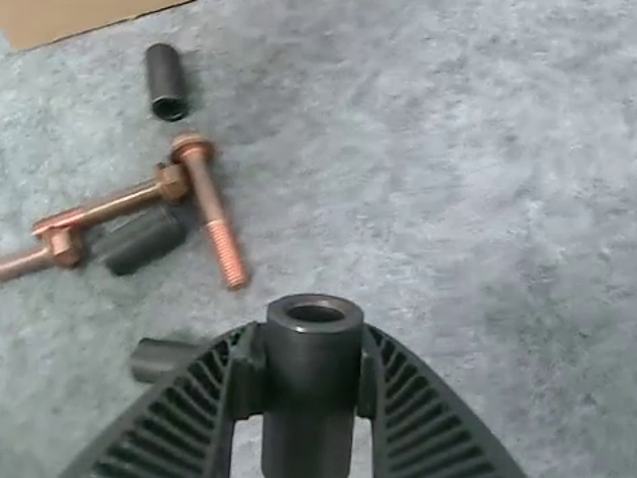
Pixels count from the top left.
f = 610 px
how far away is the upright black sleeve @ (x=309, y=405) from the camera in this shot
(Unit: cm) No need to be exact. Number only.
12
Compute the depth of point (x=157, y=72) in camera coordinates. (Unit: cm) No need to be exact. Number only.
29
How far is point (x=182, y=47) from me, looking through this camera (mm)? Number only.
313
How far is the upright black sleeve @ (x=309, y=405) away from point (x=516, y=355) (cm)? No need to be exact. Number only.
12
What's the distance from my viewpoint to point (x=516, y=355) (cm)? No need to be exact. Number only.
22
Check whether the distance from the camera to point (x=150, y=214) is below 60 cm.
Yes.
